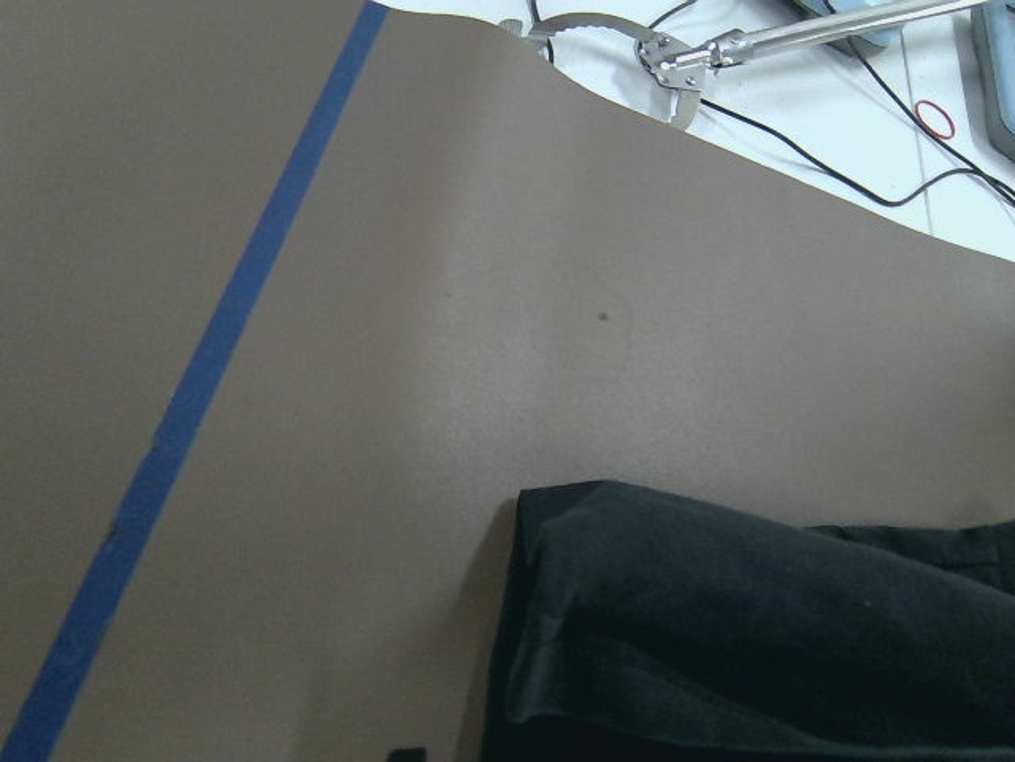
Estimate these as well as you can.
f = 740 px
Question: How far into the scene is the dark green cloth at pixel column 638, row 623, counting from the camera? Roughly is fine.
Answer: 21 cm

